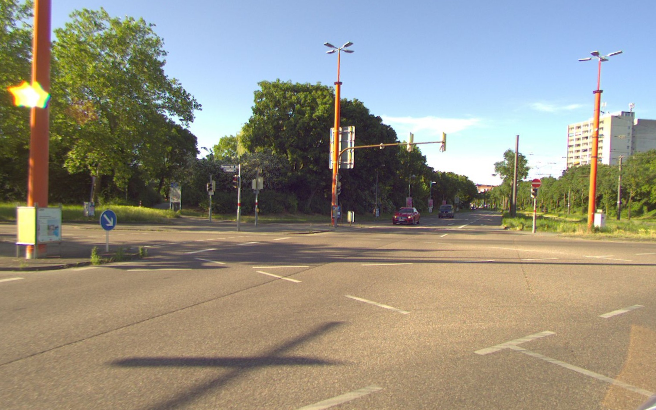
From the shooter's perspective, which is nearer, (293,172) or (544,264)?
(544,264)

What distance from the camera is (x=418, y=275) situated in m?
9.58

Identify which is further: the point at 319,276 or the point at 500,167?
the point at 500,167

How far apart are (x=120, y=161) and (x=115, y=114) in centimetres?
432

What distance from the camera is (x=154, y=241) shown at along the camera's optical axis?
1538 centimetres

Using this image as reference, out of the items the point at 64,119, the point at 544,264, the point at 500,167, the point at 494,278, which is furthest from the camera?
the point at 500,167

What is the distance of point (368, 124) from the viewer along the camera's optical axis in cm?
4678

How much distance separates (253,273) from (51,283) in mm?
3790

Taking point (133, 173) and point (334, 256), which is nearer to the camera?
point (334, 256)

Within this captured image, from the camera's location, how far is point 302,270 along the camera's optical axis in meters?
9.69

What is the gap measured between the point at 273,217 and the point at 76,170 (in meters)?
18.9

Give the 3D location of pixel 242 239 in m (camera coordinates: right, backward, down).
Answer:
(-3.46, -16.96, 1.34)

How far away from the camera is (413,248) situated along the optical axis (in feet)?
50.5

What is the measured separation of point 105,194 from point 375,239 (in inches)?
1260

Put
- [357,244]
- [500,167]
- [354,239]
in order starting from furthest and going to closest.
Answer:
[500,167] > [354,239] > [357,244]

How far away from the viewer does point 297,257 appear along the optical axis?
39.5 ft

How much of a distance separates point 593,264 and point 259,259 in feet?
29.9

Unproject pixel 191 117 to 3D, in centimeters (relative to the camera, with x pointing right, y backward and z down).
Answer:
(-1279, -3922, -793)

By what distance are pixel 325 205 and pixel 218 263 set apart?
33.8 m

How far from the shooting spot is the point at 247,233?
68.8ft

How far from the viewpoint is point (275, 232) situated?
2203cm

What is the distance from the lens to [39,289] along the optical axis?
684 centimetres

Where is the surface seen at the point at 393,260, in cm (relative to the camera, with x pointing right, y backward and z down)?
(178, -1198, 147)
